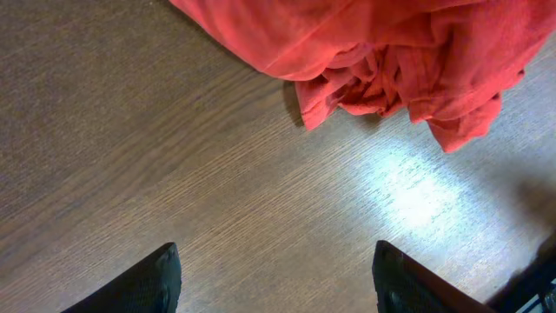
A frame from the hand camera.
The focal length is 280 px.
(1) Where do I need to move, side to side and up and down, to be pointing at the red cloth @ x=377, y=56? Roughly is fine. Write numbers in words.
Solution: Right by seven centimetres, up by five centimetres.
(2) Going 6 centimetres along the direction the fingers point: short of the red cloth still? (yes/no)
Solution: Yes.
